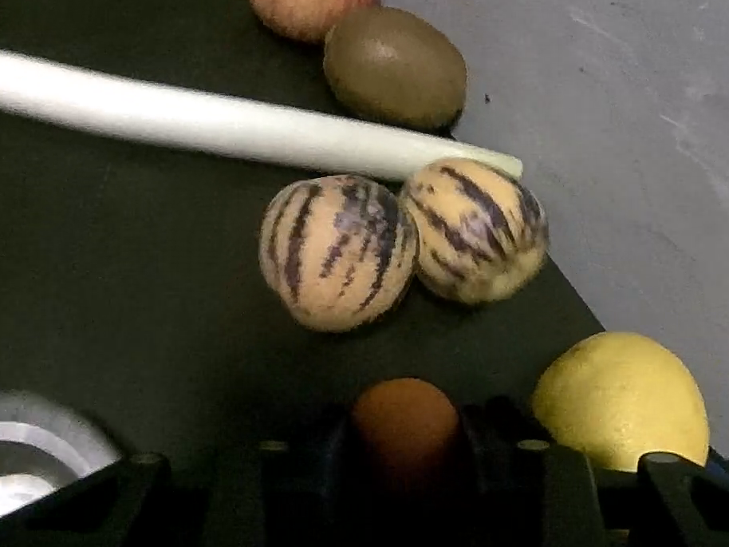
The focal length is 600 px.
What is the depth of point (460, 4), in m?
0.244
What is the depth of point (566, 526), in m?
0.077
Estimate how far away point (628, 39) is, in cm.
19.1
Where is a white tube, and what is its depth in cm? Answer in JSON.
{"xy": [45, 90], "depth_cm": 18.0}
